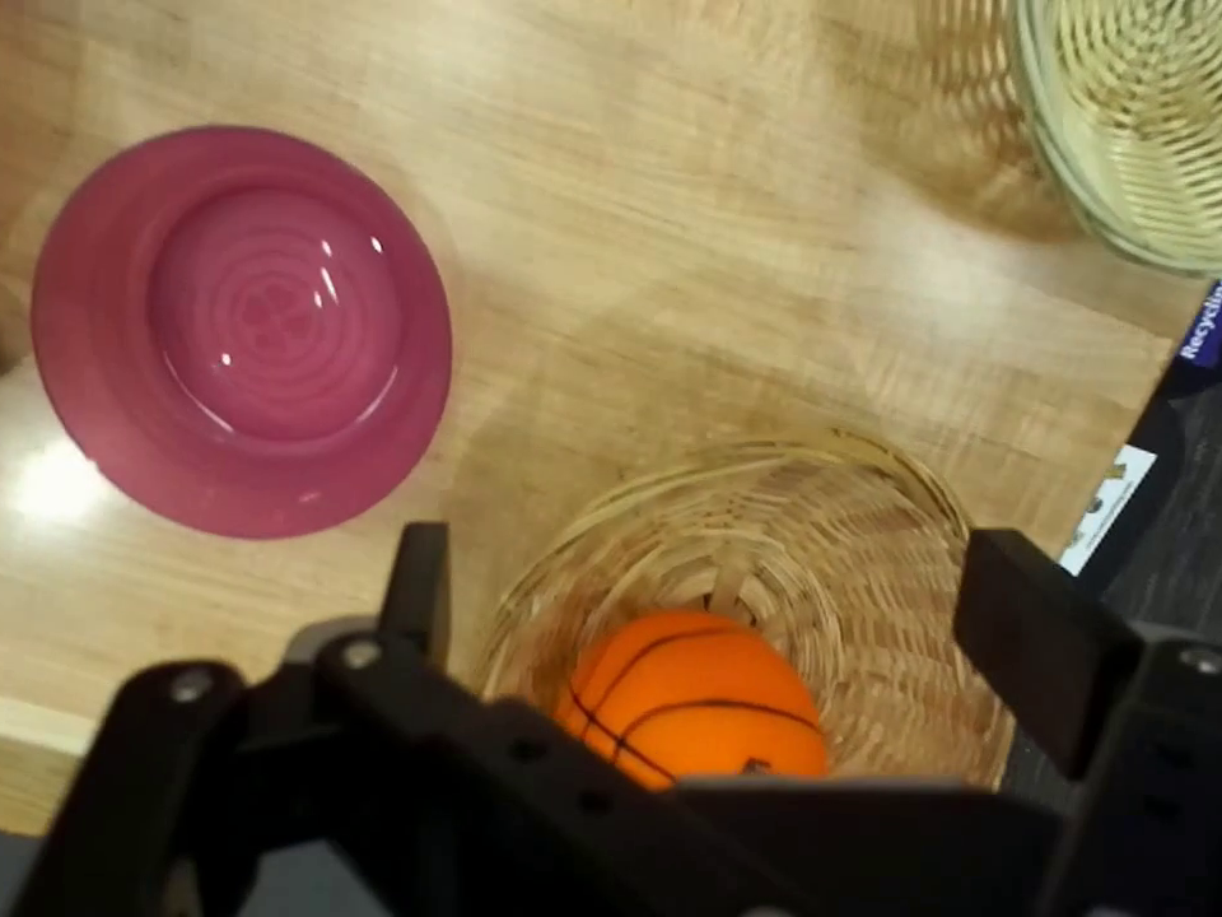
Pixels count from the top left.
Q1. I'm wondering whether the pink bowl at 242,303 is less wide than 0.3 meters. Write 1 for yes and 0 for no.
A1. 1

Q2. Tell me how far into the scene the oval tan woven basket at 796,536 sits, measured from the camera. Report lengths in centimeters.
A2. Around 33 centimeters

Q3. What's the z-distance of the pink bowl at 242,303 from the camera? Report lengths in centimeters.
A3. Around 31 centimeters

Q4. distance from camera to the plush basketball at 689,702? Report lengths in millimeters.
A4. Around 281 millimeters

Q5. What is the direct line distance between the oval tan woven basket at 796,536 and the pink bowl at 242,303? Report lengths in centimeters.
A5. Around 21 centimeters

